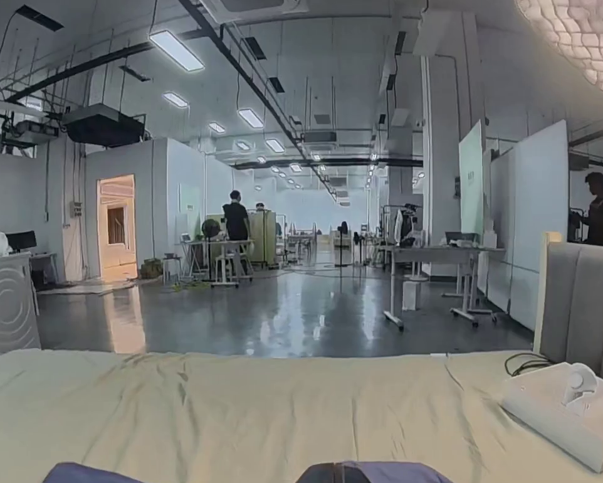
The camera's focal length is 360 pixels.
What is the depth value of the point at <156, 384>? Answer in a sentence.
It's roughly 2.7 ft from the lens.
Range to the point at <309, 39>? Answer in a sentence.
I'd say 21.5 ft.
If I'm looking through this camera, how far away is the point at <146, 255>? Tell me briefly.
About 23.5 ft.
